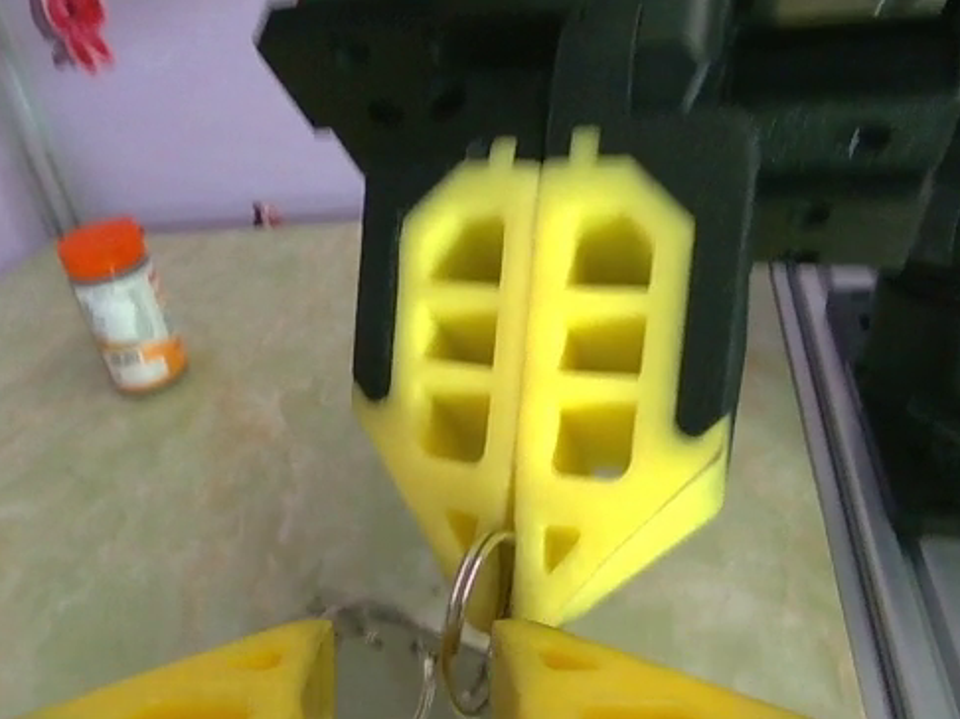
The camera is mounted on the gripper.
**Let's figure out how wide the small orange-capped bottle seen at (105, 257) is. (in cm) Number only.**
4.8

**How far does the small orange-capped bottle seen at (105, 257) extend at its longest? (in cm) Number only.**
11.5

**Range to the small orange-capped bottle seen at (105, 257)? (in cm) Number only.**
47.7

